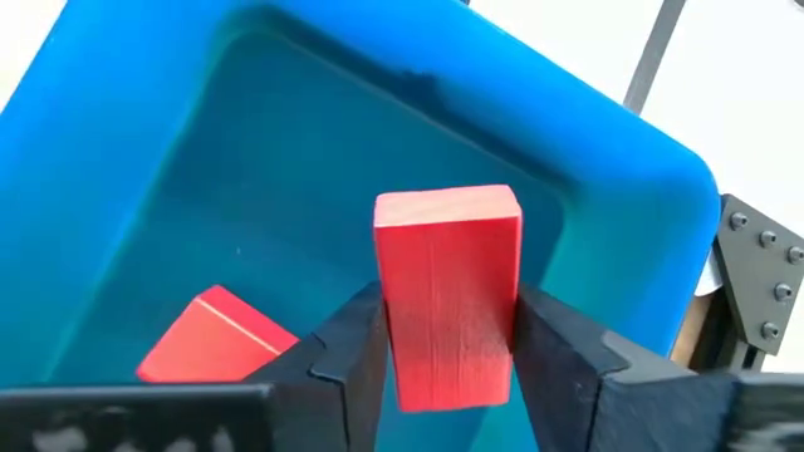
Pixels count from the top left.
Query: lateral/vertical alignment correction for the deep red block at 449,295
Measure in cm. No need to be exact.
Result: left 0 cm and up 1 cm
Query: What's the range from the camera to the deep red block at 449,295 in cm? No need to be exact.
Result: ~9 cm
